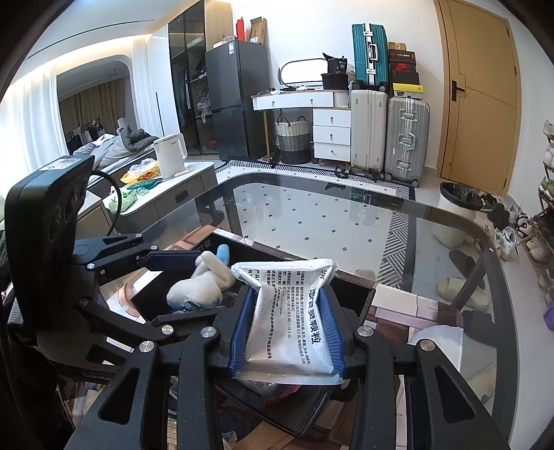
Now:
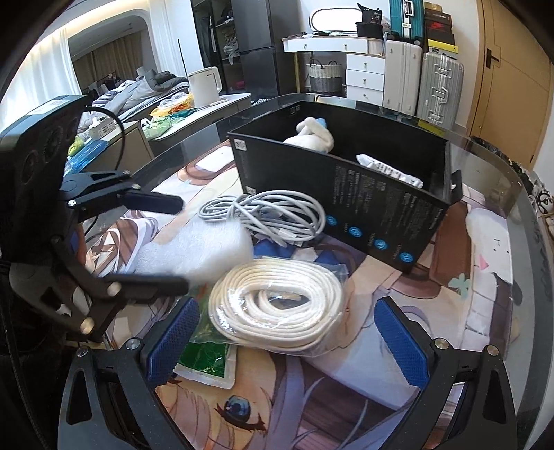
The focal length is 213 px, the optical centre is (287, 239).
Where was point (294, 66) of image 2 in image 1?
[264, 124]
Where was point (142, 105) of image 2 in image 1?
[116, 164]
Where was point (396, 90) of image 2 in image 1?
[363, 143]
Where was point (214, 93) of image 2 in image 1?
[179, 162]
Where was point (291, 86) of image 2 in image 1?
[261, 145]
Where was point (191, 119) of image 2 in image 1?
[155, 193]
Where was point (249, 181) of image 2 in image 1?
hidden
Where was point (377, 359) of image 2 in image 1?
out of view
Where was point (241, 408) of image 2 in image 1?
out of view
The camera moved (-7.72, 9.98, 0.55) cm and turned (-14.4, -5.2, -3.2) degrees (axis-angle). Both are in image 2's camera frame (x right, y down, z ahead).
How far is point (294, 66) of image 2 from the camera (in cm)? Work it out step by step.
Match in image 1: (264, 124)
Lens distortion: too large to triangulate
Depth by eye ≈ 171.7 cm
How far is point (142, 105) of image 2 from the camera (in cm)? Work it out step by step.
Match in image 1: (116, 164)
Lens distortion: too large to triangulate
Depth by eye ≈ 117.0 cm
